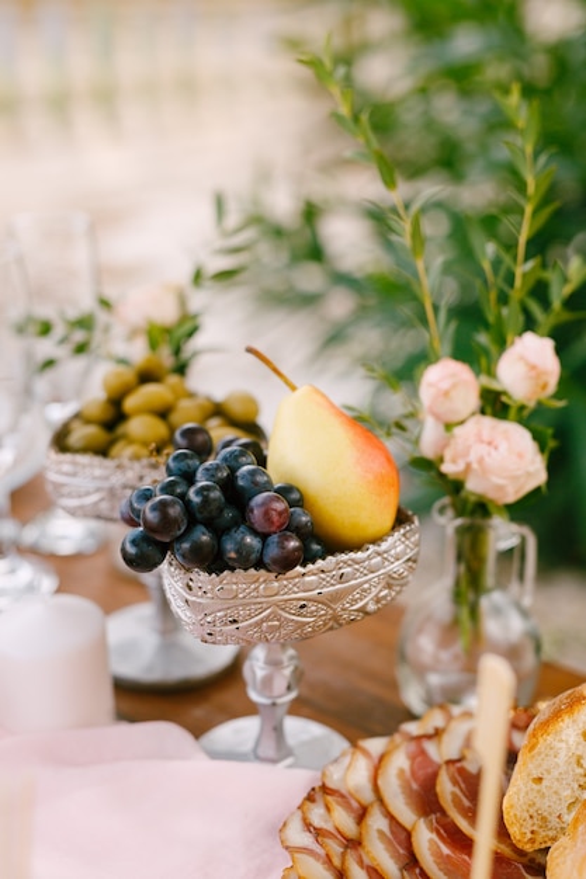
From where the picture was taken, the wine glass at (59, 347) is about 1.101 m away.
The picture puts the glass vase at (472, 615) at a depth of 0.954 m.
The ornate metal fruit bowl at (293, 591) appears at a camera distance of 0.794 m.
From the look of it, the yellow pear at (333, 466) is 0.824 m from the camera.
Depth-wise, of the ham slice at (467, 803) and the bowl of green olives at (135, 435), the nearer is the ham slice.
